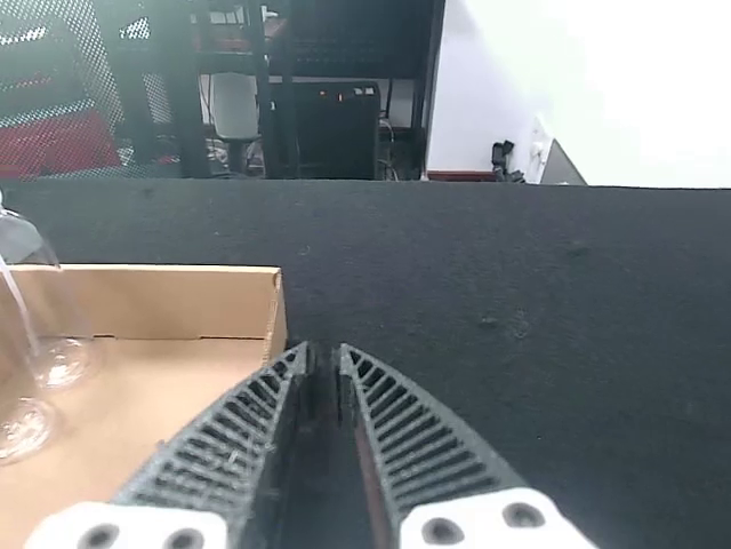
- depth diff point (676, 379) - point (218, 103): -22 inches
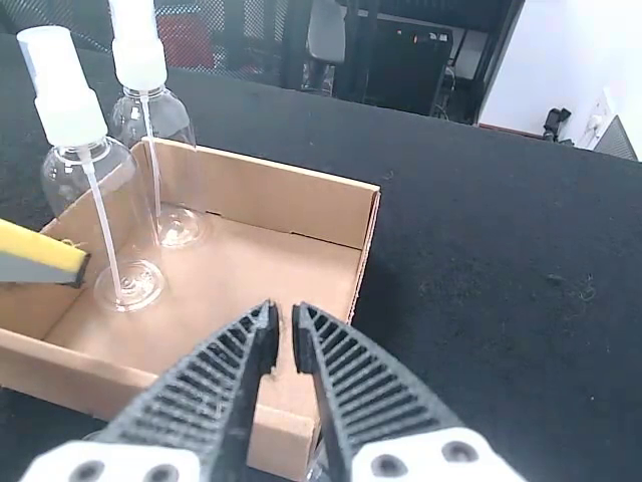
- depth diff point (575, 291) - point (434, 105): -43 inches
